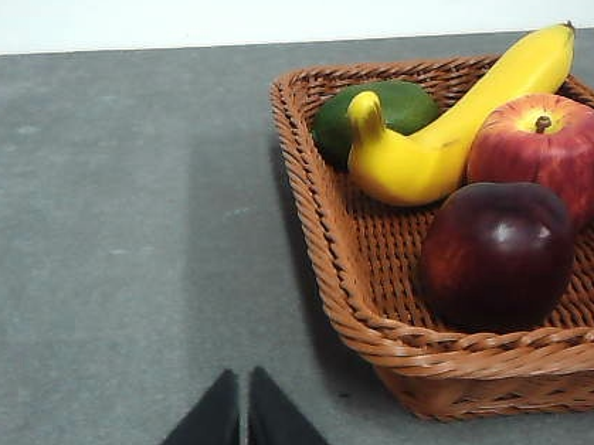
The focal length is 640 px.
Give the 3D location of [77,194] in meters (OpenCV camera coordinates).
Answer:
(-0.146, -0.019, 0.420)

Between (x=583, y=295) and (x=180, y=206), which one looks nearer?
(x=583, y=295)

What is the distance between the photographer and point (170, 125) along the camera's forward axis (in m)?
0.520

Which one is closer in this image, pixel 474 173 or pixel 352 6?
pixel 474 173

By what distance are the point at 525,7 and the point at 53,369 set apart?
65.7 cm

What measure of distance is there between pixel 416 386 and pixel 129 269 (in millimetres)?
175

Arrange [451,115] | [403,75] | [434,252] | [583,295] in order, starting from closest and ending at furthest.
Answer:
[434,252]
[583,295]
[451,115]
[403,75]

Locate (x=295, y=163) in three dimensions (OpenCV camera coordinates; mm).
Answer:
(-1, -30, 329)

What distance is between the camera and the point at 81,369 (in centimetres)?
28.4

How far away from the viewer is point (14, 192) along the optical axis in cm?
42.2

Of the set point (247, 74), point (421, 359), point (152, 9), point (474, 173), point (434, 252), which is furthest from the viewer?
point (152, 9)

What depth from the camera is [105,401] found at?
26.8 cm

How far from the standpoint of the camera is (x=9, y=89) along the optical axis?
1.934 ft

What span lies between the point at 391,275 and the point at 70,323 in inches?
6.47

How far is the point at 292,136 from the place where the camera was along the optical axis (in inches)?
13.95

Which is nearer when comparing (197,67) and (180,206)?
(180,206)

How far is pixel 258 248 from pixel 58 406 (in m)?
0.145

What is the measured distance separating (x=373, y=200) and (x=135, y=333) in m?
0.168

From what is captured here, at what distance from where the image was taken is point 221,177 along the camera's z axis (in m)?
0.443

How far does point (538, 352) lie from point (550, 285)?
6.1cm

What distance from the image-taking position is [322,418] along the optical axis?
265 millimetres

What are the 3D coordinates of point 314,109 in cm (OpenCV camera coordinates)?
(1.1, -7.6, 43.9)

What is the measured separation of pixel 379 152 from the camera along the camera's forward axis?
336 millimetres
